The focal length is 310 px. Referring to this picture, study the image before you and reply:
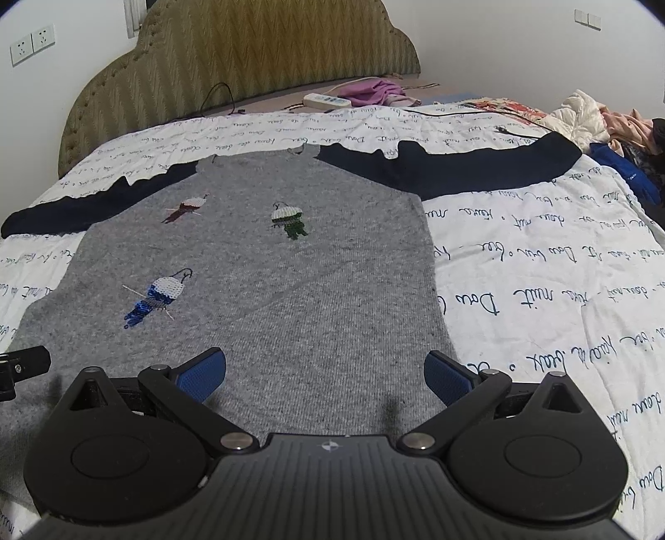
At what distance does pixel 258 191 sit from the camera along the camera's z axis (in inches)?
15.43

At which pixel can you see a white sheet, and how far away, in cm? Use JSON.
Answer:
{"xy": [561, 283], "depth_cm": 25.5}

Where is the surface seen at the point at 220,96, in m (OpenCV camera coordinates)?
(-0.433, -0.726, 1.011)

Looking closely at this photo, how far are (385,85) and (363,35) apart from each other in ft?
2.52

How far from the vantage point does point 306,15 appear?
102.0 centimetres

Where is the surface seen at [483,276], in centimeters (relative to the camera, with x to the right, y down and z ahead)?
(14.8, -0.3, 27.2)

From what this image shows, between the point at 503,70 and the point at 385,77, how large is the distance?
77.1cm

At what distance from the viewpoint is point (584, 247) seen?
11.34 inches

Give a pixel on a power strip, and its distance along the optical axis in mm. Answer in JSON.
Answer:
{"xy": [326, 100], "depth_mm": 884}

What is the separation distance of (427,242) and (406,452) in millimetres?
263

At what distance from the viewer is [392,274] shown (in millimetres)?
265

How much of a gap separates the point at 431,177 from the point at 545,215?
0.17 metres

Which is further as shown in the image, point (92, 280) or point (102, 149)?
point (102, 149)

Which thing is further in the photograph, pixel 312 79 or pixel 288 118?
pixel 312 79

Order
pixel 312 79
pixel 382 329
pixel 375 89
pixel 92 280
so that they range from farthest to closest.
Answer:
pixel 312 79 > pixel 375 89 > pixel 92 280 > pixel 382 329

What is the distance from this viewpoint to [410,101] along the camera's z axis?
33.56 inches

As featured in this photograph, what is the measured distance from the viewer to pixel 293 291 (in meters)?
0.25

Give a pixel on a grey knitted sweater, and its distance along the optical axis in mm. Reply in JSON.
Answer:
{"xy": [266, 266], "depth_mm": 277}

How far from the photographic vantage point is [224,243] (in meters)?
0.30

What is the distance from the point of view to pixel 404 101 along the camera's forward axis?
2.787ft
